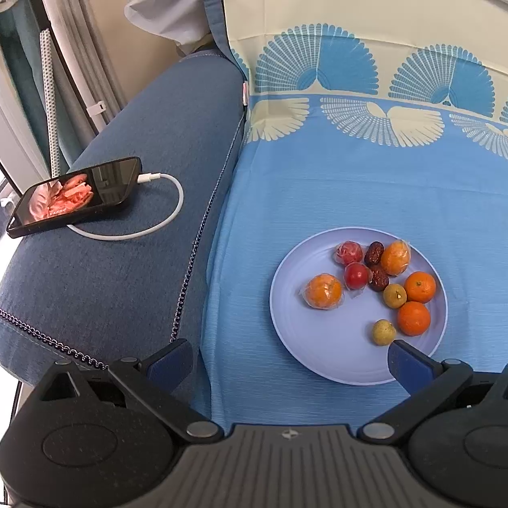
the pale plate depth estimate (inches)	12
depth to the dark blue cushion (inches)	10
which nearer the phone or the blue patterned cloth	phone
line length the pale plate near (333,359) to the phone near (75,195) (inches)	12
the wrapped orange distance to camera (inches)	12
